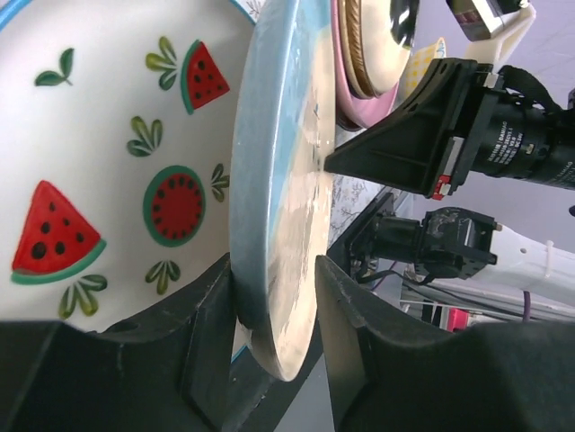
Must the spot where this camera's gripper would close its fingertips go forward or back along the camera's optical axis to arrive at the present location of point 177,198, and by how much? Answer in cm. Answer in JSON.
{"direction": "forward", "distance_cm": 3.0}

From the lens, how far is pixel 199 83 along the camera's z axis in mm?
181

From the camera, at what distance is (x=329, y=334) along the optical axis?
4.28 inches

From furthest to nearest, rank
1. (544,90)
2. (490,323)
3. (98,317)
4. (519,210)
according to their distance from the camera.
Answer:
(519,210) > (544,90) > (98,317) > (490,323)

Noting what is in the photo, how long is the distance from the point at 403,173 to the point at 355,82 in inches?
3.20

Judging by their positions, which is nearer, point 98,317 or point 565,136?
point 98,317

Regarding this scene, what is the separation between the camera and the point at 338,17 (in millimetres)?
235

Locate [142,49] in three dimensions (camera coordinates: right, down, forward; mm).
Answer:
(-59, -73, 150)

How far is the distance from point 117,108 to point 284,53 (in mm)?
78

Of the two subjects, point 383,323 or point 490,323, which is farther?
point 383,323

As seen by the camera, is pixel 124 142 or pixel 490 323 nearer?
pixel 490 323

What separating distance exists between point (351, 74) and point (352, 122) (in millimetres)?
49

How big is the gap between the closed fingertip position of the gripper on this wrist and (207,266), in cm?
7.1

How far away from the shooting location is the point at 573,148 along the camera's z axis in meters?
0.253

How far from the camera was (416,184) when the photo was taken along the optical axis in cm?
28.0

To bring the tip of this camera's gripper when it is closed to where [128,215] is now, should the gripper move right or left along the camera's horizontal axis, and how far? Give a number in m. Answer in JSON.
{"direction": "left", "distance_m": 0.066}

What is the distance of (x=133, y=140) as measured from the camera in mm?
153

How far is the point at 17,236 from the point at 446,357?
13.4cm

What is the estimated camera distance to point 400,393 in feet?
0.178

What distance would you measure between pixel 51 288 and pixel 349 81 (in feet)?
0.786

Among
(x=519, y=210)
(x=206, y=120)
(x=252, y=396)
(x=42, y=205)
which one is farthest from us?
(x=519, y=210)

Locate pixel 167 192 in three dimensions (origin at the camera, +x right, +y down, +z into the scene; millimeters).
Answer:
(-55, -13, 173)

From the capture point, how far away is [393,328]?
0.073 metres

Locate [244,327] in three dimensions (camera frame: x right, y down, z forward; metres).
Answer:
(-0.014, 0.041, 0.134)

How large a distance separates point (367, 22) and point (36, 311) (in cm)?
29.8

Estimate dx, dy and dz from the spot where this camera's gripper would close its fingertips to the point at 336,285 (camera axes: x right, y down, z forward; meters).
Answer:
(0.018, 0.002, -0.045)

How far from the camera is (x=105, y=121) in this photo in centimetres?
14.1
